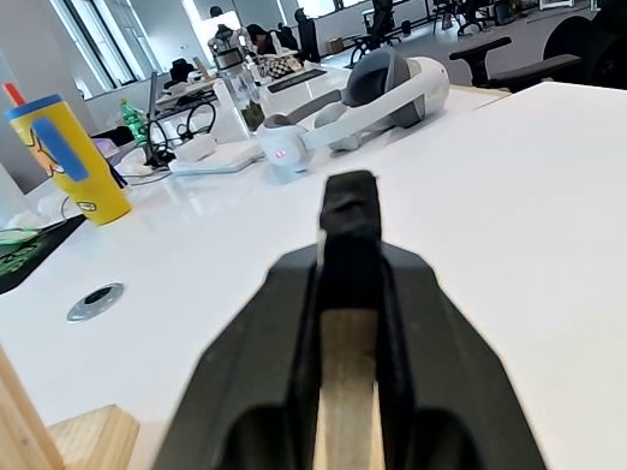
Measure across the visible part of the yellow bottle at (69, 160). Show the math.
True size ≈ 8.6 cm
Edge pixels: (48, 175), (94, 144)
Size in pixels = √((94 - 48)² + (175 - 144)²) = 55 px
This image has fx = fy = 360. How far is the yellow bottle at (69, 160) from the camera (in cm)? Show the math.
Distance from the camera = focal length · true size / size in pixels = 360 · 8.6 / 55 = 56.3 cm
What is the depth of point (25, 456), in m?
0.161
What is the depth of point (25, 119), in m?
0.541
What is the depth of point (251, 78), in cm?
87.8
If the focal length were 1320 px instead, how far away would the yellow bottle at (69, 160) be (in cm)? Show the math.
Distance from the camera = focal length · true size / size in pixels = 1320 · 8.6 / 55 = 206.4 cm
